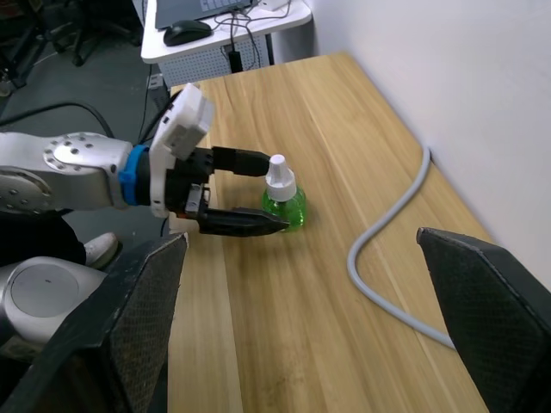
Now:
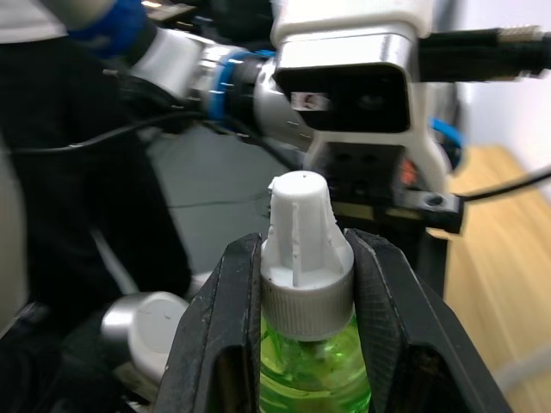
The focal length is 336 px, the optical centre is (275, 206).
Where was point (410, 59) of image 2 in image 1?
moved
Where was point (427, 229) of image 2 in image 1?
moved
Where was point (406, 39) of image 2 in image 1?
moved
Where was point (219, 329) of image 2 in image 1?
on the gripper
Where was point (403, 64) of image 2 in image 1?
moved
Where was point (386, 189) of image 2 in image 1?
moved
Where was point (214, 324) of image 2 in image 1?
on the gripper
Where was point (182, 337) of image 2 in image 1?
on the gripper
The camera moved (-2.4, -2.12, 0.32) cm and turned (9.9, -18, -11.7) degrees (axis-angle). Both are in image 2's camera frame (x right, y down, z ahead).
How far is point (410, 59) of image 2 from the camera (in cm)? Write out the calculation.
In image 1: it moved, so can't triangulate
Depth ≈ 9.3 cm
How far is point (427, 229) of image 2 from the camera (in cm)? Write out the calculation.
In image 1: it moved, so can't triangulate
Depth ≈ 13.6 cm
